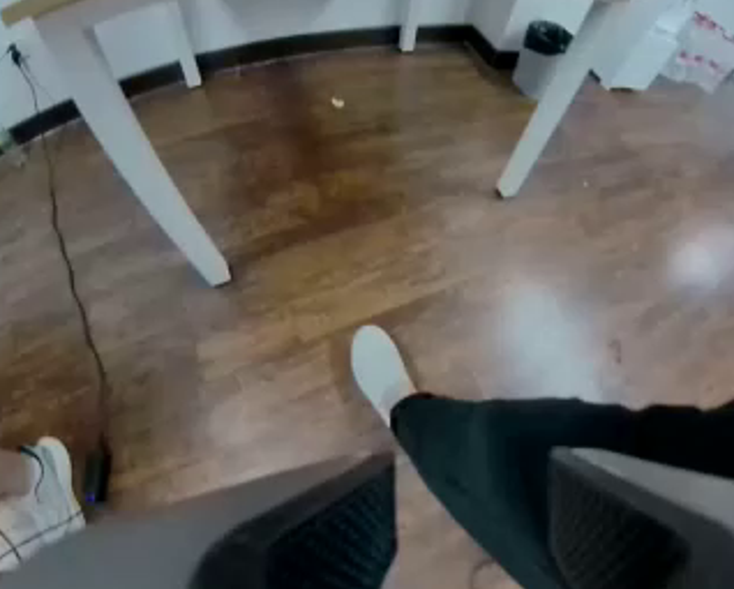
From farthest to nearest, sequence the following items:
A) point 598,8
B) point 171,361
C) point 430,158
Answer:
point 430,158 → point 171,361 → point 598,8

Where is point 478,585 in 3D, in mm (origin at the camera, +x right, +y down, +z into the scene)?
(204, 629, 593)

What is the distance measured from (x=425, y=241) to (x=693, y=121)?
1.795 meters

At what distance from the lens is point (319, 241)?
0.932m

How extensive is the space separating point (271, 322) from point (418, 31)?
132.8 cm

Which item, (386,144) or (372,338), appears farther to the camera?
(386,144)

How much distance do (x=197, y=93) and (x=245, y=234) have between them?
2.370 ft

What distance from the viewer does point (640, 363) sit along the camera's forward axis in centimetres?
76.1

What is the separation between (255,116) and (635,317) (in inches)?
54.88

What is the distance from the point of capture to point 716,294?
2.715 feet

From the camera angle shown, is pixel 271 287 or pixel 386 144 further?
pixel 386 144

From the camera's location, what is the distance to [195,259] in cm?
75.8

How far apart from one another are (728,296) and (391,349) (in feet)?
4.011

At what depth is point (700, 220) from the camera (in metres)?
0.957

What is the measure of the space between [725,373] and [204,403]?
1488 millimetres

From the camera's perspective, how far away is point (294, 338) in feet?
2.719

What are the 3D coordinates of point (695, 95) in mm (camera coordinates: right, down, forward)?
(1975, -1278, 1357)

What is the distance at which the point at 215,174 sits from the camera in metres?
1.033

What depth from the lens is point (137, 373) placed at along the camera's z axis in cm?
80.6

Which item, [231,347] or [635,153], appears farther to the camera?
[635,153]

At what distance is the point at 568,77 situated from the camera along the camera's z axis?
59.7cm

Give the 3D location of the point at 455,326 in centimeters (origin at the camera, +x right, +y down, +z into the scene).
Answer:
(21.5, 8.1, 82.8)

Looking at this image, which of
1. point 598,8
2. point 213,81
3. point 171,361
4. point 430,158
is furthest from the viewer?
point 213,81
